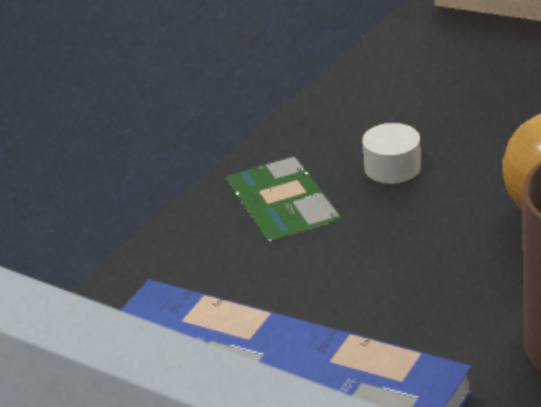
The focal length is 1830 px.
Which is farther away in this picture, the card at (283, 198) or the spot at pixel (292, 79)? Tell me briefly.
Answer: The spot at pixel (292, 79) sits farther back.
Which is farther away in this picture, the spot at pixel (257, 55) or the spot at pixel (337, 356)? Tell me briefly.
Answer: The spot at pixel (257, 55) sits farther back.
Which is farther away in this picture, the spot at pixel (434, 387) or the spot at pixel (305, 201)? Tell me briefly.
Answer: The spot at pixel (305, 201) sits farther back.
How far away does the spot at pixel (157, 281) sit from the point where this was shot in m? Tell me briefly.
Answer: It's 1.21 m away.
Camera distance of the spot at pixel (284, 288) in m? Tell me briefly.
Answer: 1.19 m, roughly.
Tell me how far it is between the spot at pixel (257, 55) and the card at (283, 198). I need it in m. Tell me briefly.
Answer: Roughly 1.39 m.
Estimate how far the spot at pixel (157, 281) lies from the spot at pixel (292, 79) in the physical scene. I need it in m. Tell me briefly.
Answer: Approximately 1.39 m.
